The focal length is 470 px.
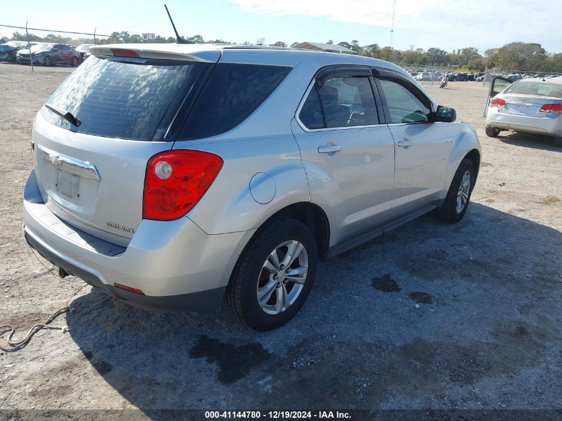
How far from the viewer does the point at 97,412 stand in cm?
250

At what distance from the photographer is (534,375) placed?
9.64 feet

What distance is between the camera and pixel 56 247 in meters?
2.91

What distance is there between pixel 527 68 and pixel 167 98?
8277 centimetres

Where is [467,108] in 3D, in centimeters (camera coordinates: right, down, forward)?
(750, -409, 1880)

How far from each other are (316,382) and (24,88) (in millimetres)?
16935

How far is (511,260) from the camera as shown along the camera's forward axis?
4.65 m

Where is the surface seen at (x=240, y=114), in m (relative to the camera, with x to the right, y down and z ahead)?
(-0.25, -0.59, 2.85)

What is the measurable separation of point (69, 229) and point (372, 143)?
2308mm

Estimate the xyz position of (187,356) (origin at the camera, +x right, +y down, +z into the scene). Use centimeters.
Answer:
(-59, 93, 298)

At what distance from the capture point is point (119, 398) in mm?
2611

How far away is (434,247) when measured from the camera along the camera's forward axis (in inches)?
193

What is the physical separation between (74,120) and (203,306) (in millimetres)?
1408

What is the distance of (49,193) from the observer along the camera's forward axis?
312 cm

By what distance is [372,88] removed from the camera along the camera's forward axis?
3979 millimetres

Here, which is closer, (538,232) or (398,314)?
(398,314)

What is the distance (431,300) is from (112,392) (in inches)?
97.6

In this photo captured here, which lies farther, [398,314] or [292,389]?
[398,314]

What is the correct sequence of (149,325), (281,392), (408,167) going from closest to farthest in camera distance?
1. (281,392)
2. (149,325)
3. (408,167)

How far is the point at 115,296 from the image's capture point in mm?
2723

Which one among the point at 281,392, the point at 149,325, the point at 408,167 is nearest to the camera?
the point at 281,392

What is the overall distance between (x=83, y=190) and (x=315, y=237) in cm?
171

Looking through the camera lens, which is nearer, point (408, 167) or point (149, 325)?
point (149, 325)
